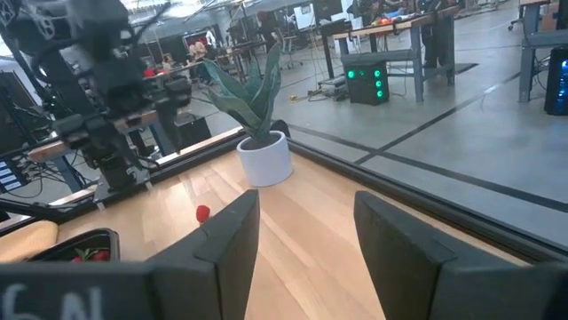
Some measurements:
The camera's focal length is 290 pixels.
- camera depth of the surface at (438, 92): 3.23 meters
- estimated 3D distance, the surface at (479, 92) to the surface at (314, 60): 2.42 meters
- front-most of the surface at (477, 201), the surface at (262, 111): The surface at (262, 111)
- distance from the surface at (262, 111) to the surface at (392, 161): 1.86 meters
- the surface at (211, 49) camera depth: 4.28 meters
- viewer distance to the surface at (479, 92): 2.90 meters
